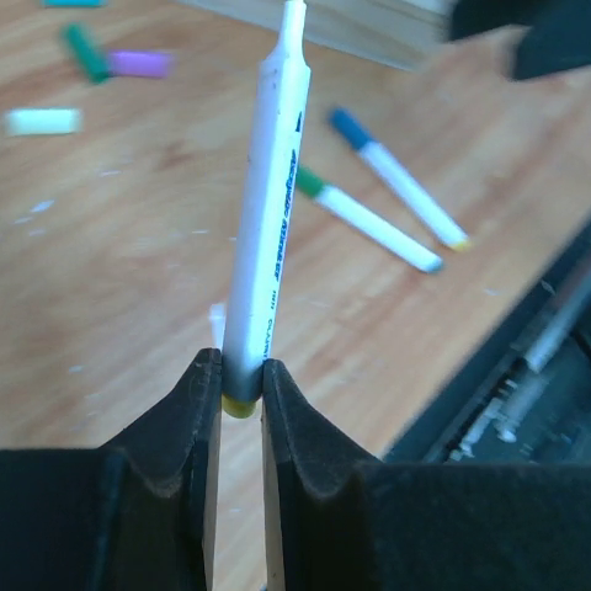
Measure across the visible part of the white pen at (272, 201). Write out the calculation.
True size ≈ 1.2 cm
Endpoints: (243, 197), (292, 204)
Size in pixels = √((292 - 243)² + (204 - 197)²) = 49 px
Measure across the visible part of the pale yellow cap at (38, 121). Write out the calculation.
True size ≈ 3.5 cm
Endpoints: (5, 122), (81, 120)
Size in pixels = √((81 - 5)² + (122 - 120)²) = 76 px
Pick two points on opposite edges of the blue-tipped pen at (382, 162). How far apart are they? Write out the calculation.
True size ≈ 12.1 cm
Endpoints: (334, 111), (462, 247)
Size in pixels = √((462 - 334)² + (247 - 111)²) = 187 px
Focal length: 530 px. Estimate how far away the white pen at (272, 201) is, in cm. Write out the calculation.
Depth = focal length · true size / size in pixels = 530 · 1.2 / 49 = 13.0 cm
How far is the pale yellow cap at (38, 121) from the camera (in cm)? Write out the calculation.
Depth = focal length · true size / size in pixels = 530 · 3.5 / 76 = 24.4 cm
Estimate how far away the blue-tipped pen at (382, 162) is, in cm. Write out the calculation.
Depth = focal length · true size / size in pixels = 530 · 12.1 / 187 = 34.3 cm
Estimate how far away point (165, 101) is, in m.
0.291
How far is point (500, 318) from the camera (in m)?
0.363
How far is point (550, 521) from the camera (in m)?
0.032
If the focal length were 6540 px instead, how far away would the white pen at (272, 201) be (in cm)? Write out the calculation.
Depth = focal length · true size / size in pixels = 6540 · 1.2 / 49 = 160.2 cm
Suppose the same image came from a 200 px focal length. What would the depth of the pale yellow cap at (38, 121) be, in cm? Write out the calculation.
Depth = focal length · true size / size in pixels = 200 · 3.5 / 76 = 9.2 cm
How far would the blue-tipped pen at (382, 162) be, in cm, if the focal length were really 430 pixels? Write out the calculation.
Depth = focal length · true size / size in pixels = 430 · 12.1 / 187 = 27.8 cm
